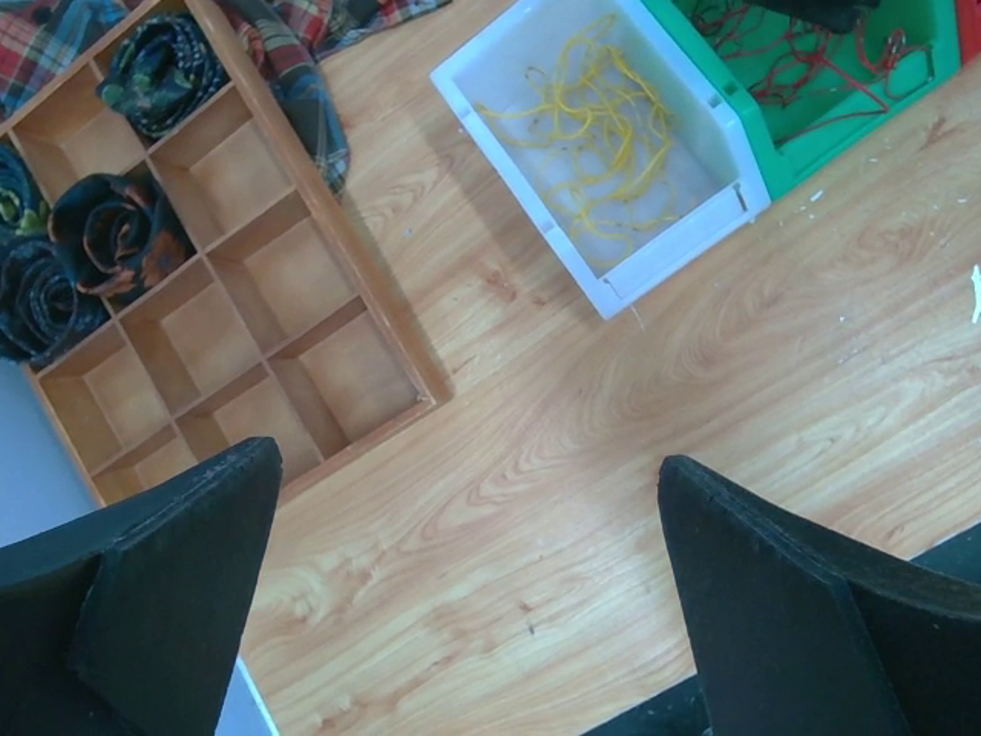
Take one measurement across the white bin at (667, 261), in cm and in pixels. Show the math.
Physical size ≈ 12.1 cm
Opposite edges: (515, 196), (697, 66)
Size in pixels = √((697 - 515)² + (196 - 66)²) = 224 px
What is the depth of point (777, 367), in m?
0.413
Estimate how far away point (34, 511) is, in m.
0.479
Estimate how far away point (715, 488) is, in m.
0.116
